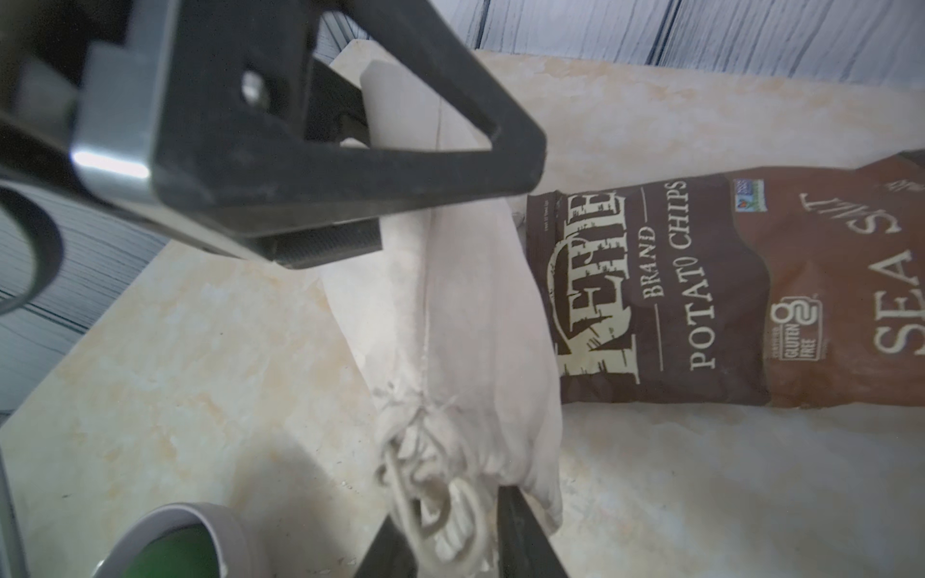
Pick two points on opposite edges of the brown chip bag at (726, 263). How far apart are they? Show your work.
Real size ~ 14.4 cm
Edge pixels: (725, 173), (728, 403)
Size in pixels = sqrt((728 - 725)**2 + (403 - 173)**2) = 230 px
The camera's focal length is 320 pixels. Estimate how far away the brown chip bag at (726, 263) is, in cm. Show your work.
Depth = focal length * real size / size in pixels = 320 * 14.4 / 230 = 20.0 cm
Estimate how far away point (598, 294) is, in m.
0.210
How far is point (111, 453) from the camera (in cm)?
32.2
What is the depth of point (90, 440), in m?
0.336
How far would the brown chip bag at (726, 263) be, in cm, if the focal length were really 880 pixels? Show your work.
Depth = focal length * real size / size in pixels = 880 * 14.4 / 230 = 55.1 cm
